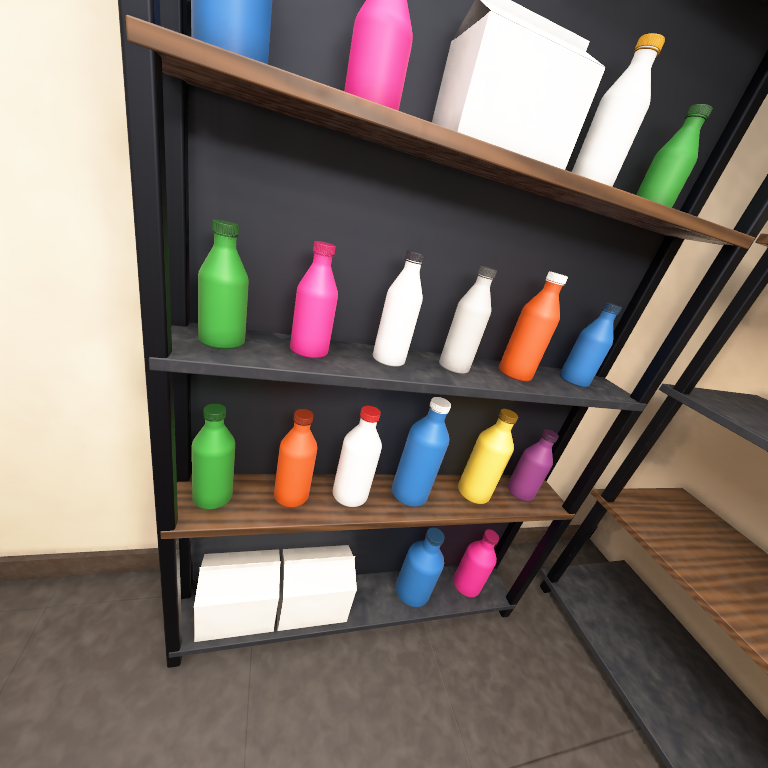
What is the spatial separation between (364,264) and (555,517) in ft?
3.171

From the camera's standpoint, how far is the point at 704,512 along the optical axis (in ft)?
4.559

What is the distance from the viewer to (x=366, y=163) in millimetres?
688

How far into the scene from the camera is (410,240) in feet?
2.558

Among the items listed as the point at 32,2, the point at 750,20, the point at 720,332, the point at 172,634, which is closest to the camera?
the point at 32,2

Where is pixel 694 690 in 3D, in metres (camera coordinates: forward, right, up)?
(1.248, 1.083, -1.069)

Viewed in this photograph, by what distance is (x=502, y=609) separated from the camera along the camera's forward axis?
1358mm

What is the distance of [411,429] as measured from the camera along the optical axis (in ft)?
3.142

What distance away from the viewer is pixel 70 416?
3.103 ft

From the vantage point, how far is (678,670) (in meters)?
1.299

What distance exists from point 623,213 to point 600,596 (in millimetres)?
1519

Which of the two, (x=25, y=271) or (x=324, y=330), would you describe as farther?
(x=25, y=271)

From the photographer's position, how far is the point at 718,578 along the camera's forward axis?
108.9 centimetres

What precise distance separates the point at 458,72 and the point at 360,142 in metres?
0.195

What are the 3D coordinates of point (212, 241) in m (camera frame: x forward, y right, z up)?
(0.690, -0.330, 0.275)

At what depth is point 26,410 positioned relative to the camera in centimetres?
91.1

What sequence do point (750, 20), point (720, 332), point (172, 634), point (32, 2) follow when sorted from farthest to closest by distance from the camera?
point (720, 332) > point (172, 634) > point (750, 20) > point (32, 2)

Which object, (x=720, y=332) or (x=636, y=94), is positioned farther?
(x=720, y=332)

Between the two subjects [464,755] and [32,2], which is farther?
[464,755]

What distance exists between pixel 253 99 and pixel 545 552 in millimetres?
1441

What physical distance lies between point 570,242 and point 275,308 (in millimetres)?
723

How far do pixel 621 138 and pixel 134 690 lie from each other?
1.733 metres

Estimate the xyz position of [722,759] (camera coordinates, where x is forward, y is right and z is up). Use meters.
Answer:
(1.084, 1.025, -1.137)
